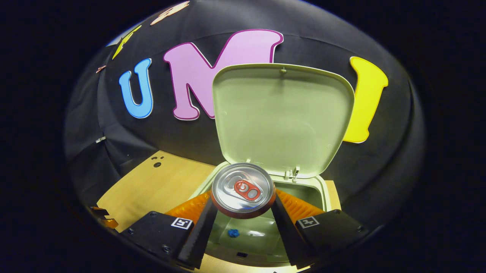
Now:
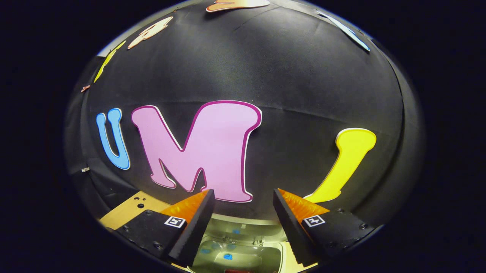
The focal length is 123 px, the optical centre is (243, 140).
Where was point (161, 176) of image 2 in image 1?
[185, 105]
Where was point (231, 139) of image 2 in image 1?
[259, 53]
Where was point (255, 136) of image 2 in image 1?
[279, 50]
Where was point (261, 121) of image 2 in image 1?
[283, 40]
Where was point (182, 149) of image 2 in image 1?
[212, 66]
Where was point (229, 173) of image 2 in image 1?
hidden
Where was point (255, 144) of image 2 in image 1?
[280, 55]
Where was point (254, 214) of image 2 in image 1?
hidden
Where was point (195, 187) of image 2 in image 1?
hidden
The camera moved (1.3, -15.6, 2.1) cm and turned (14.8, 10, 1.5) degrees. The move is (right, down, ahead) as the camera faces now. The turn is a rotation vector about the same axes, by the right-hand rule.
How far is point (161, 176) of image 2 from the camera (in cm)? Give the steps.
Same point in image 1: (185, 105)
Lens distortion: too large to triangulate
Depth ≈ 30.5 cm
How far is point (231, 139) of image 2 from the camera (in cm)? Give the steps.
Same point in image 1: (259, 53)
Lens distortion: too large to triangulate
Depth ≈ 23.2 cm
